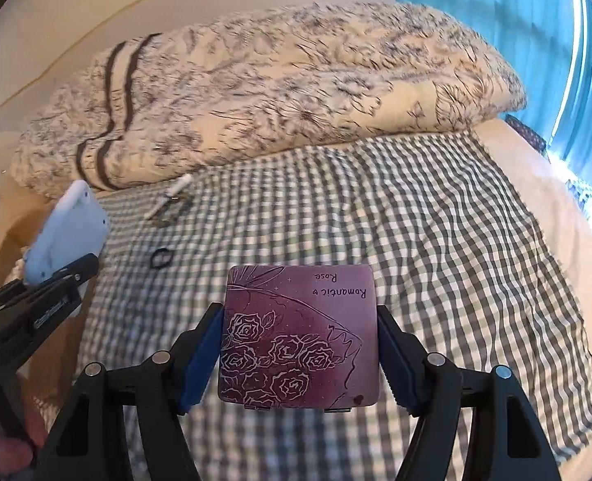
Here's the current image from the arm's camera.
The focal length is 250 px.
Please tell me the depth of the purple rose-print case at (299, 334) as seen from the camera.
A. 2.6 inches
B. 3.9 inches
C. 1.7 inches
B. 3.9 inches
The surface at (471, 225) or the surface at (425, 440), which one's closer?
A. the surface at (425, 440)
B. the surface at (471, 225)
A. the surface at (425, 440)
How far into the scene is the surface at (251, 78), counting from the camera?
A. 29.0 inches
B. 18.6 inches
B. 18.6 inches
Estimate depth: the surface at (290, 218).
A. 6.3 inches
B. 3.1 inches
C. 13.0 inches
C. 13.0 inches
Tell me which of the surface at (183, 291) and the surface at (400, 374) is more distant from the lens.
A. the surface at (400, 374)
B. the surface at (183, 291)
B. the surface at (183, 291)
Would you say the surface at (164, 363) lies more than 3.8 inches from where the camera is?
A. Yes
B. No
B. No
